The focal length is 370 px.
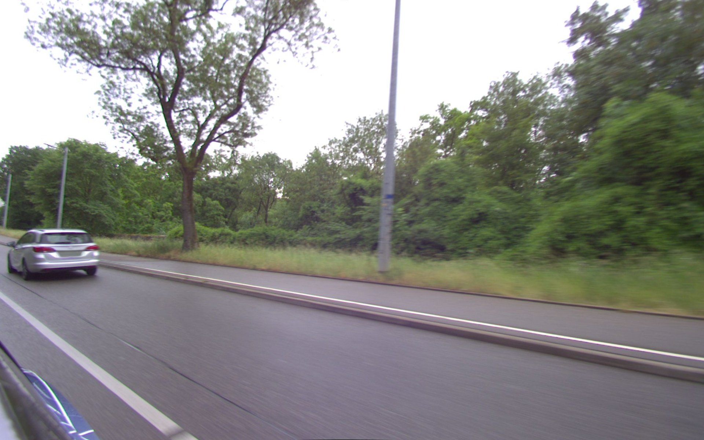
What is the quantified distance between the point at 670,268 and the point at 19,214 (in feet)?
273

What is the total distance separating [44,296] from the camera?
8.23 meters

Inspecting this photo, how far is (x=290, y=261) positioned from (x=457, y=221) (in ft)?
19.9

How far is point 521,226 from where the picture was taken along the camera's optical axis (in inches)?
505

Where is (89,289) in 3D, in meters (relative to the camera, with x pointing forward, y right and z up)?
(9.18, -6.46, -1.72)

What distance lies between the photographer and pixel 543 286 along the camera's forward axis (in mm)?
7924

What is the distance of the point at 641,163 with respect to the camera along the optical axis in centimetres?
907

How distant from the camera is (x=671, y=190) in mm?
8451

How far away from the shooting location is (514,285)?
7.88 m

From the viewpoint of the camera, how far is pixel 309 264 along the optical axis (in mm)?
11658

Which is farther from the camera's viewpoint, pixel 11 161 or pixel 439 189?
pixel 11 161

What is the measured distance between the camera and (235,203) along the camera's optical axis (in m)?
56.9

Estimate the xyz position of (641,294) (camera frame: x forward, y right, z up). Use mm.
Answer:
(6384, 5143, -1293)

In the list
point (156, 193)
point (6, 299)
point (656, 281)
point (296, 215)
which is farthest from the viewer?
point (156, 193)

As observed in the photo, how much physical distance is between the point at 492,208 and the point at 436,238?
7.46 feet

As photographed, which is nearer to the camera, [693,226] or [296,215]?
[693,226]

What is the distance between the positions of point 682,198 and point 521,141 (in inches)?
298

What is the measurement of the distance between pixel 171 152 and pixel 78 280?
28.4ft

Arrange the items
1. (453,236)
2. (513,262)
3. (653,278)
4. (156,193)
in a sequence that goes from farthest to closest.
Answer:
(156,193)
(453,236)
(513,262)
(653,278)

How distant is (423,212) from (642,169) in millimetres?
7588

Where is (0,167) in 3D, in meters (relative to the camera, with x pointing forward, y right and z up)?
(60.53, -57.20, 8.32)

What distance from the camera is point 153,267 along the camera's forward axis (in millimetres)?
13683

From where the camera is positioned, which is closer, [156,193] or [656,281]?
[656,281]
